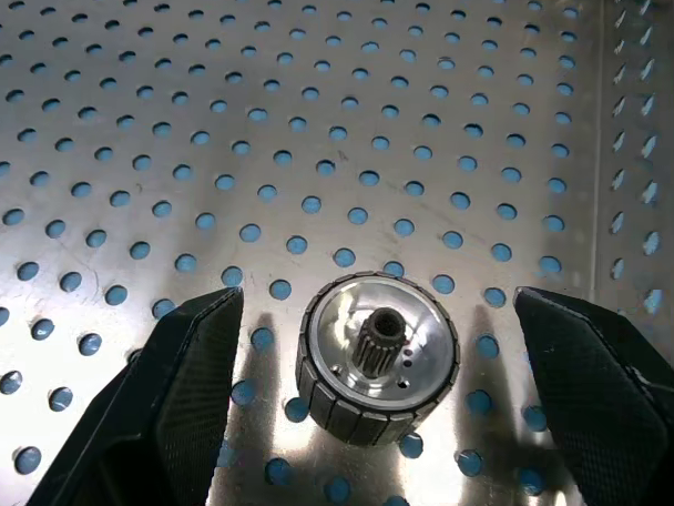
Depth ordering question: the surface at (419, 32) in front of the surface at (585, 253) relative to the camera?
No
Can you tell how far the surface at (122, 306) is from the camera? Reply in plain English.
From the viewpoint of this photo, the surface at (122, 306) is 126 mm away.
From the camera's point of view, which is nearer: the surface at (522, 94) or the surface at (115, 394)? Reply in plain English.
Of the surface at (522, 94) and the surface at (115, 394), the one in front from the camera's view is the surface at (115, 394).
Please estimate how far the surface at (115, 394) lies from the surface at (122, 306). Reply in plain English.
The segment joining the surface at (115, 394) and the surface at (122, 306) has a length of 69 mm.
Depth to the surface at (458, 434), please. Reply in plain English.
The estimated depth of the surface at (458, 434) from the camera is 113 mm.
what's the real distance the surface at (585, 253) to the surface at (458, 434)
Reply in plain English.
A string stretched from the surface at (585, 253) to the surface at (458, 434) would measure 71 mm.
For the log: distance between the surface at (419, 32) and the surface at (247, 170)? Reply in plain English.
The surface at (247, 170) lies at a distance from the surface at (419, 32) of about 100 mm.
